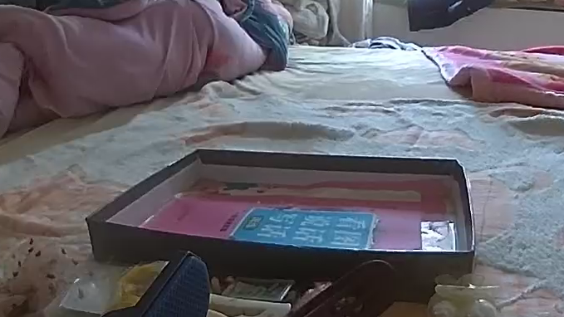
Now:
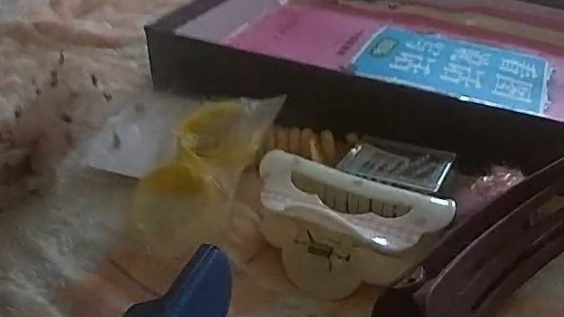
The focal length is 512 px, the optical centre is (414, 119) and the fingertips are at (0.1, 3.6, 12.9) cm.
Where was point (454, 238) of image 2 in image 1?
out of view
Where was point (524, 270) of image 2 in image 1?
out of view
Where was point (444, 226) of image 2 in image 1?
[284, 316]
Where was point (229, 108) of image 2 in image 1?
[151, 267]
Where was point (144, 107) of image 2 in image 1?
[93, 273]
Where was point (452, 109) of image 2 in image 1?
[299, 254]
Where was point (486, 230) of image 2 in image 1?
[306, 314]
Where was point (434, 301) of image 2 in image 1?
out of view
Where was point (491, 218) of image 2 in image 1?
[309, 308]
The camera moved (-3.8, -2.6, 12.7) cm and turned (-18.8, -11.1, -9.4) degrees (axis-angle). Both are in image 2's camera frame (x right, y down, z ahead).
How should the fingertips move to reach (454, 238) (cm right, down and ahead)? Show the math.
Same point in image 1: out of view, so can't triangulate
Depth ≈ 16.0 cm
Right of the camera = (x − centre x) × depth ÷ focal length = (454 − 414) × 16.0 ÷ 512 = 1.2 cm
Down from the camera = (y − centre y) × depth ÷ focal length = (238 − 119) × 16.0 ÷ 512 = 3.7 cm
From the fingertips = (right, down, depth) − fingertips = (1.2, 3.7, 16.0) − (0.1, 3.6, 12.9) = (1.1, 0.1, 3.1) cm
Would closing now pinch that exact spot? no
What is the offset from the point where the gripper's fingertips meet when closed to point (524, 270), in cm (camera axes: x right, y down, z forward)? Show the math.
Same point in image 1: out of view, so can't triangulate
Depth ≈ 16.6 cm
Right of the camera ≈ 3.8 cm
Down from the camera ≈ 5.1 cm
From the fingertips = (right, down, depth) − fingertips = (3.8, 5.1, 16.6) − (0.1, 3.6, 12.9) = (3.7, 1.5, 3.7) cm
Would closing now pinch that exact spot? no
